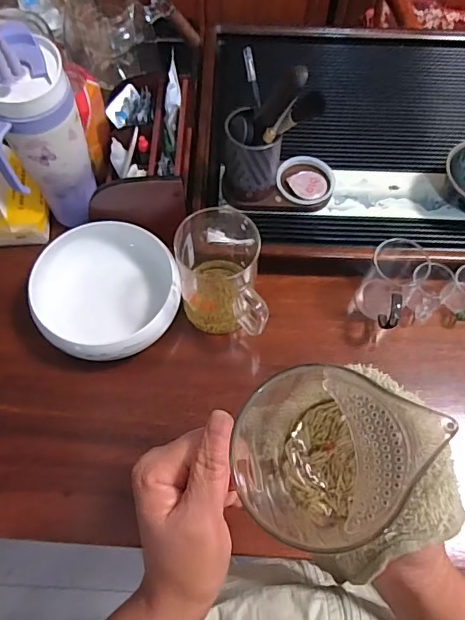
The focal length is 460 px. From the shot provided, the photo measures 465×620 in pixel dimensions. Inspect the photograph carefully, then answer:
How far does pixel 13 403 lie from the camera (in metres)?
0.596

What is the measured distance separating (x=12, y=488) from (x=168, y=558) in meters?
0.418

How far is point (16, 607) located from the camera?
3.883ft

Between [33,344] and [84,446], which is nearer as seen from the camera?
[84,446]

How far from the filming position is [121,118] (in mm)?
674

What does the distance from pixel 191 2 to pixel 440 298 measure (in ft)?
6.006

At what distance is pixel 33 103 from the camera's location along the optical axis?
0.532 meters

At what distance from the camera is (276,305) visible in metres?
0.676

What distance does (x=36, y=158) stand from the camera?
0.586 meters

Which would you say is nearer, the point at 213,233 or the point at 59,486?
the point at 59,486

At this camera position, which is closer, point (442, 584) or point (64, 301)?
point (442, 584)

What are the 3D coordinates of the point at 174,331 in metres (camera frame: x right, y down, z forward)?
(-0.081, 0.031, 0.648)

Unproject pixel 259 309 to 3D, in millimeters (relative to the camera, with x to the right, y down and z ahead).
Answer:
(32, 0, 540)

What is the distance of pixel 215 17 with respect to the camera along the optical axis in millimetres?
2012

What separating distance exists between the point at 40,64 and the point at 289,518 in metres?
0.543

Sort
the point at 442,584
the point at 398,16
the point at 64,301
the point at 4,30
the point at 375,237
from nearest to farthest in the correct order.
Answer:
1. the point at 442,584
2. the point at 4,30
3. the point at 64,301
4. the point at 375,237
5. the point at 398,16

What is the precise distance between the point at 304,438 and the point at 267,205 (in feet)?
1.471

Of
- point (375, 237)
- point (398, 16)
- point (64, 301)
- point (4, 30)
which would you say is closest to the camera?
point (4, 30)

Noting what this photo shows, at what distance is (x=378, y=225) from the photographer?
695 millimetres

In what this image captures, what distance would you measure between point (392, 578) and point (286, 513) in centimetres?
7.6

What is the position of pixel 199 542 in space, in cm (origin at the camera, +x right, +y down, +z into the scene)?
(-1.5, 11.0, 21.4)

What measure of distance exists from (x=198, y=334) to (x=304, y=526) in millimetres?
391

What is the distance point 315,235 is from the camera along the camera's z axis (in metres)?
0.684
